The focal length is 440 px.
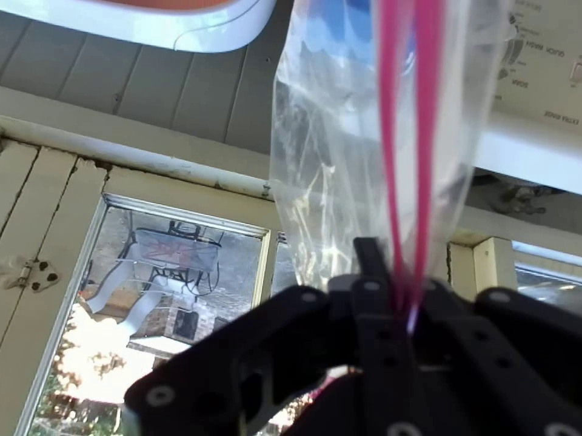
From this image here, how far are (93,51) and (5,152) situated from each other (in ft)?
0.726

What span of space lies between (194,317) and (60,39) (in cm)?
48.9

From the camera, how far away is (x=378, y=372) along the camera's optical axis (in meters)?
0.085

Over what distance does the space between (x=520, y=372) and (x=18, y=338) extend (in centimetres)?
56.7

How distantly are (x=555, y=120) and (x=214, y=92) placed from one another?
50.0 cm

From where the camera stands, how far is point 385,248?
0.506 feet

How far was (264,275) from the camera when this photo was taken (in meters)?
0.632

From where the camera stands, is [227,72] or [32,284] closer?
[32,284]

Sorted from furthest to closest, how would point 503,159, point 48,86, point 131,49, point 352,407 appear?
1. point 131,49
2. point 48,86
3. point 503,159
4. point 352,407

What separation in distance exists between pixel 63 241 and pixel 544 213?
0.773m

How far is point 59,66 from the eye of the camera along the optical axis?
26.92 inches

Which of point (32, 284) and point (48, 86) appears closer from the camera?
point (32, 284)

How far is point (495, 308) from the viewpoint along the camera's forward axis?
11.6 centimetres

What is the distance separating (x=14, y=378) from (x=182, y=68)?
51.4 cm

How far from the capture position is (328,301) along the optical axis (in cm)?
12.4

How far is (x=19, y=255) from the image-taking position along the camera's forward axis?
0.549 metres

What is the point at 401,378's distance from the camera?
83mm

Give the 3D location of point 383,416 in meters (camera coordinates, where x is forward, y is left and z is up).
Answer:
(0.072, -0.015, -0.032)

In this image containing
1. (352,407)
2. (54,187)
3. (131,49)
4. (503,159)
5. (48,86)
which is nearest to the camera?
(352,407)

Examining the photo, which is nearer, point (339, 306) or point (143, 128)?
point (339, 306)

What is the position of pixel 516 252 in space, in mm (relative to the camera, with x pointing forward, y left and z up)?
(741, -374, -57)

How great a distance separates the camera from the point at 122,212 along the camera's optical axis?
2.094ft

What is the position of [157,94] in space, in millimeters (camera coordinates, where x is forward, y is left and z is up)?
(712, 214, 197)
